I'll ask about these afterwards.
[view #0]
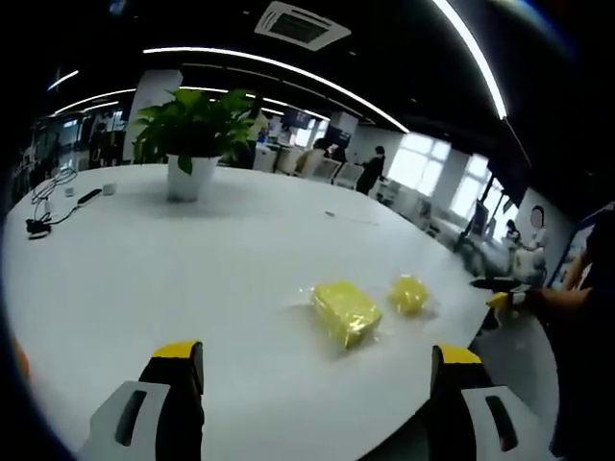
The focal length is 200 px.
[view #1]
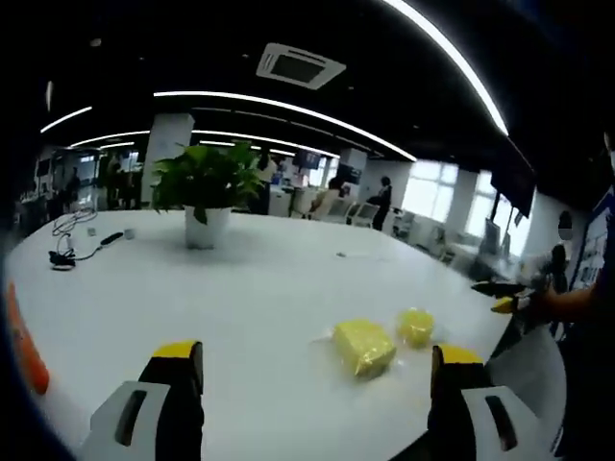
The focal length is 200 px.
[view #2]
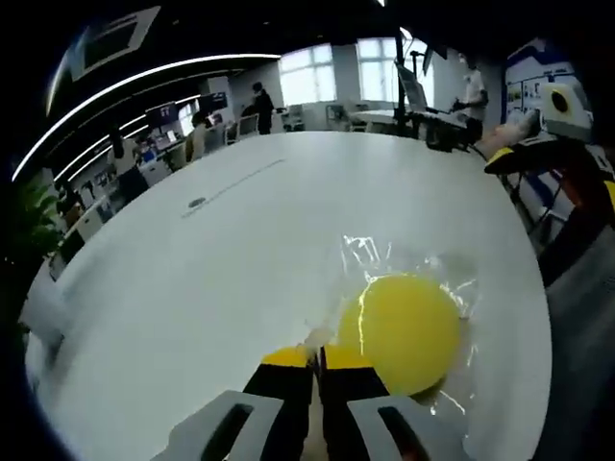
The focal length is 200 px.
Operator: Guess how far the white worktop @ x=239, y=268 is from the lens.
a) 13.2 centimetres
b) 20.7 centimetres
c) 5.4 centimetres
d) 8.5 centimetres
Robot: b)
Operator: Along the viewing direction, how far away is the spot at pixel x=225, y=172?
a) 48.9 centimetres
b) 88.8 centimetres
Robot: a)
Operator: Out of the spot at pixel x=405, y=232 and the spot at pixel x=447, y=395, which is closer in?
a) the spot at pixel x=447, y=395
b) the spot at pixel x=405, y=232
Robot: a)
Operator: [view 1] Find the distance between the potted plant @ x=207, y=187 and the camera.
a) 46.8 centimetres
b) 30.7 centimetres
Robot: a)
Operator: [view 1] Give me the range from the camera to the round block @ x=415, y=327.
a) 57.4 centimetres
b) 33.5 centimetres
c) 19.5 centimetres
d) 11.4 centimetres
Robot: b)
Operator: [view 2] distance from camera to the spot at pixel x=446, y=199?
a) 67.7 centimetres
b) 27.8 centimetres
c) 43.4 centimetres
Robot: b)
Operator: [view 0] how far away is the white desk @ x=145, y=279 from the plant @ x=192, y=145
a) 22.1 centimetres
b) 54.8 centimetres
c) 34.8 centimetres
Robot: c)
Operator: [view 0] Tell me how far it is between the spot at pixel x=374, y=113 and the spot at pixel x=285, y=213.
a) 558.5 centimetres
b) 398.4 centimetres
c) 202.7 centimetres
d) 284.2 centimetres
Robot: a)
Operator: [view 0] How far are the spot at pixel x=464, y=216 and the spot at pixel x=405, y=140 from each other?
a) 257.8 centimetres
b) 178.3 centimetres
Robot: a)
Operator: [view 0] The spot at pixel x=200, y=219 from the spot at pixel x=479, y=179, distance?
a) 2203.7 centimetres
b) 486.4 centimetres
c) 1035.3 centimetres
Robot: b)
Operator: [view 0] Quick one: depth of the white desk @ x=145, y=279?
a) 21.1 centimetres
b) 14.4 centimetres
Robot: a)
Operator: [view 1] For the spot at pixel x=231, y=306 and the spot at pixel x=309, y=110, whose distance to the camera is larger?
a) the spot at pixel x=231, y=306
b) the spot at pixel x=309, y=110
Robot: b)
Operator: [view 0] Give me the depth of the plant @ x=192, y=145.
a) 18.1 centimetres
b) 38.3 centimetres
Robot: b)
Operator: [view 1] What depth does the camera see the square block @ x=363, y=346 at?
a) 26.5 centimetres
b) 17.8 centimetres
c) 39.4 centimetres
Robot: a)
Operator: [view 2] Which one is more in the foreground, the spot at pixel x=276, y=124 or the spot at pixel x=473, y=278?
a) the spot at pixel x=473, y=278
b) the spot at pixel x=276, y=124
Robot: a)
